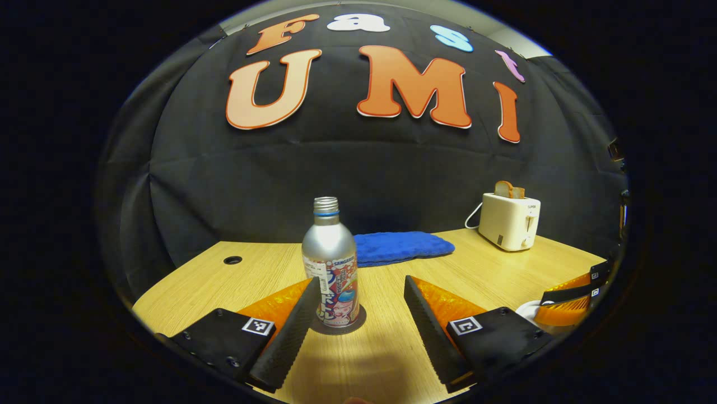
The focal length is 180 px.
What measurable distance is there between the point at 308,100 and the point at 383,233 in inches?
19.27

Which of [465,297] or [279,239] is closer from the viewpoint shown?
[465,297]

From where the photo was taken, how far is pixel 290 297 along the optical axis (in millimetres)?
107

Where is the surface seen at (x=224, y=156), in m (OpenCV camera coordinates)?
(-0.394, -0.163, 0.396)

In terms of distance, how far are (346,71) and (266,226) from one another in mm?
573

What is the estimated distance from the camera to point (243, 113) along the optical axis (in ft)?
1.214

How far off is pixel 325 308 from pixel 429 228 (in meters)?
0.480

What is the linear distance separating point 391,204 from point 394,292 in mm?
301

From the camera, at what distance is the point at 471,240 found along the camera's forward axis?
19.01 inches

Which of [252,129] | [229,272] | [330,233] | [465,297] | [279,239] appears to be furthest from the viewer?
[279,239]

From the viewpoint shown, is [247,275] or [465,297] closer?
[465,297]

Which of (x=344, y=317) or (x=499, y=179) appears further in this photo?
(x=499, y=179)

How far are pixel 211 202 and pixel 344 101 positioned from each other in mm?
522

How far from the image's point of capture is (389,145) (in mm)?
457

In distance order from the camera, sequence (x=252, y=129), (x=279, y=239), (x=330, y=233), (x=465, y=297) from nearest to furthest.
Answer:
(x=330, y=233) → (x=465, y=297) → (x=252, y=129) → (x=279, y=239)

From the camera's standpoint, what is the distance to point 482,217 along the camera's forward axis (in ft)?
1.667

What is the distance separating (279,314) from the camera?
3.23 inches

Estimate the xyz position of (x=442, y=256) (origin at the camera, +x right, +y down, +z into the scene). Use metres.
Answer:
(0.210, 0.143, 0.401)

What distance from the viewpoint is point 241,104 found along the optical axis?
36.0cm

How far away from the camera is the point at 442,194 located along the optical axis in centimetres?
53.2

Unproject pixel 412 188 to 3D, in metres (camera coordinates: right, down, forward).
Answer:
(0.156, -0.060, 0.508)

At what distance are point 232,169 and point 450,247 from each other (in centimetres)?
64.3

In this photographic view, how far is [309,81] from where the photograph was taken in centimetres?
37.7
